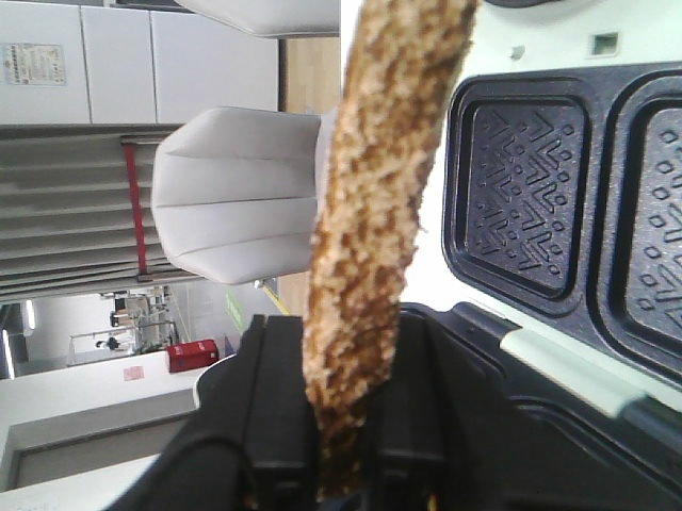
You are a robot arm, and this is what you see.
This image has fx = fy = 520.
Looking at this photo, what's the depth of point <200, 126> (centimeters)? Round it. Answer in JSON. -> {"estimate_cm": 138}
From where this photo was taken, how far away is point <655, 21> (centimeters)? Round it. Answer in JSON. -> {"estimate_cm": 22}
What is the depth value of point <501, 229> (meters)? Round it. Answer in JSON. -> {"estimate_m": 0.32}
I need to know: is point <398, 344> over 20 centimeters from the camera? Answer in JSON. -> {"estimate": false}
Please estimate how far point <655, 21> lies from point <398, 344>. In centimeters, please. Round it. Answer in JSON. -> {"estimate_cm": 20}
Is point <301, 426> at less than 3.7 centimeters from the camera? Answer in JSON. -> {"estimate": false}
